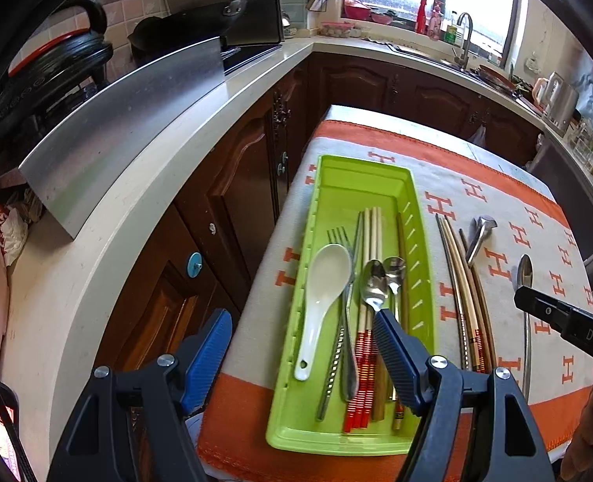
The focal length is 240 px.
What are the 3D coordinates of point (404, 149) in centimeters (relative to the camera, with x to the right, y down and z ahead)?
(19.4, -16.8, 38.3)

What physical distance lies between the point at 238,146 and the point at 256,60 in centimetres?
25.8

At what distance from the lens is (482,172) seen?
367 mm

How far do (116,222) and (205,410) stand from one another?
6.97 inches

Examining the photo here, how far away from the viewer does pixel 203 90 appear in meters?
0.295

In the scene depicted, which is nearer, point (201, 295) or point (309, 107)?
point (201, 295)

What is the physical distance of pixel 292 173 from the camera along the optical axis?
83.0 cm

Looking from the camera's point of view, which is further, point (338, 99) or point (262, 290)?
point (338, 99)

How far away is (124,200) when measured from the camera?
0.171 metres

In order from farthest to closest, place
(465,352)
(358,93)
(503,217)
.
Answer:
(358,93), (503,217), (465,352)

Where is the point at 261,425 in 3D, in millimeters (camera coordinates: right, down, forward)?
(-30, 152, 156)

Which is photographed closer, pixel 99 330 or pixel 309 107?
pixel 99 330

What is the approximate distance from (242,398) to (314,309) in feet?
0.336

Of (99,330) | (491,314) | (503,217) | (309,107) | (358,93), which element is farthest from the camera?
(309,107)

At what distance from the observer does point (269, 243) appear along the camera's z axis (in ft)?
0.868

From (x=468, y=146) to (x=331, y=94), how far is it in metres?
0.605

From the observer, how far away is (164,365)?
0.221ft

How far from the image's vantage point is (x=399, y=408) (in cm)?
15.6

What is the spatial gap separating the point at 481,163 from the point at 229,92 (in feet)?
1.661

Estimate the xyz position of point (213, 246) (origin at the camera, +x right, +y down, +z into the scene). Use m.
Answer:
(-0.136, 0.008, 0.376)

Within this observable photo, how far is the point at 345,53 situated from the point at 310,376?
3.147 feet

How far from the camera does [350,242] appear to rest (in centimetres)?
26.1

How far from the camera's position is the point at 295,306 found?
6.95 inches
